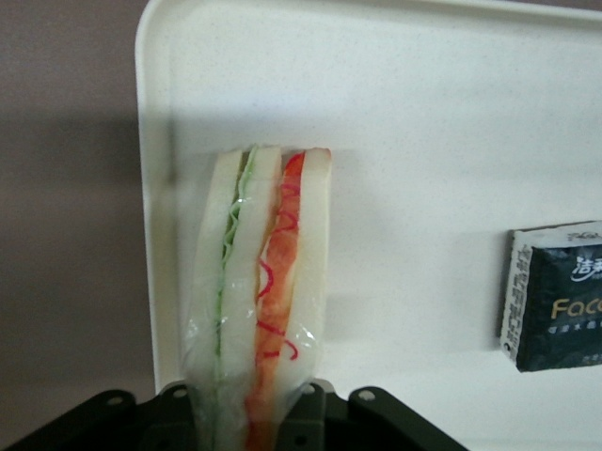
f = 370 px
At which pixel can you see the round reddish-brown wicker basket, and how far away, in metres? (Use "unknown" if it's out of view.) unknown
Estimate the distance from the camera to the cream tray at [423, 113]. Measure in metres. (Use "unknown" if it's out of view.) 0.169
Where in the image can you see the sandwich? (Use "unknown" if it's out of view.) [263, 282]
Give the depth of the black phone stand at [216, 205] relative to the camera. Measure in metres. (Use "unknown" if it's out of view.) unknown
